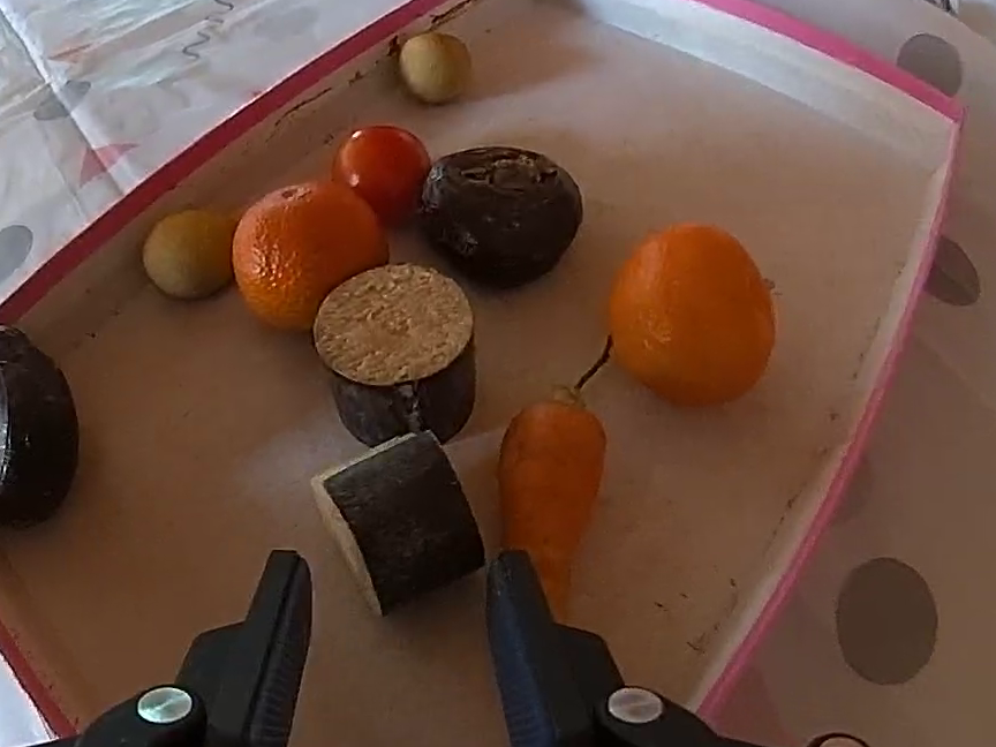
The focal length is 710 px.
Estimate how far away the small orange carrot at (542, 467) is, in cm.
14.9
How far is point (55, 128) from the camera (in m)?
0.277
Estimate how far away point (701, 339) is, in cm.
13.7
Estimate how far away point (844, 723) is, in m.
0.119
